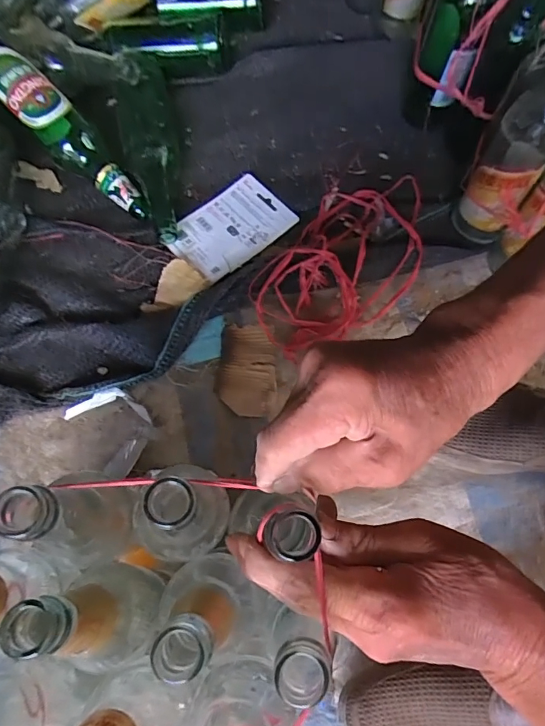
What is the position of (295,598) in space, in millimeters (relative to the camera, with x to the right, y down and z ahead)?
(12, 122, 219)

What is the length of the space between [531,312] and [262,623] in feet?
0.86

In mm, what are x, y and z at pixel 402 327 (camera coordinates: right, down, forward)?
(163, -42, 551)

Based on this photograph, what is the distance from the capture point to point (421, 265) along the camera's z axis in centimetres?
58.1

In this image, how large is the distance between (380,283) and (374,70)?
375mm

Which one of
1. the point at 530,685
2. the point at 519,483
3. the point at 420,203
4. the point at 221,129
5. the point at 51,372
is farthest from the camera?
the point at 221,129

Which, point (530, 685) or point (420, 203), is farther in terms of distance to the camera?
point (420, 203)

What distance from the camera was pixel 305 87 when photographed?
70.9 centimetres

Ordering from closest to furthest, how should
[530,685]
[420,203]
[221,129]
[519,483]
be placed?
[530,685] < [519,483] < [420,203] < [221,129]

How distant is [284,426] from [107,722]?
18.9 cm

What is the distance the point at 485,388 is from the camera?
0.758ft

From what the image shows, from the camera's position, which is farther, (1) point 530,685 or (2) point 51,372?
(2) point 51,372

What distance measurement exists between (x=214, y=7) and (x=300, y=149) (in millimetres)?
252

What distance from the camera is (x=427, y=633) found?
0.20 metres

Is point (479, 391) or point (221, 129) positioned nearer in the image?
point (479, 391)

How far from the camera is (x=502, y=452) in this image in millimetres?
432

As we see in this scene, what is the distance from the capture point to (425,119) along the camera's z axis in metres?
0.66

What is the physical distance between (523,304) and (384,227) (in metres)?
0.40

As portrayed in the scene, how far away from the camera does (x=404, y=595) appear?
0.667 ft

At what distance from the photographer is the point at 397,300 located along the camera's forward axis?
560 mm

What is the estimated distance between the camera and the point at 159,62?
27.88 inches

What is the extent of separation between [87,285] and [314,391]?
18.14 inches

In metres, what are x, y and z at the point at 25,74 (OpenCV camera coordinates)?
(-0.296, -0.345, 0.605)
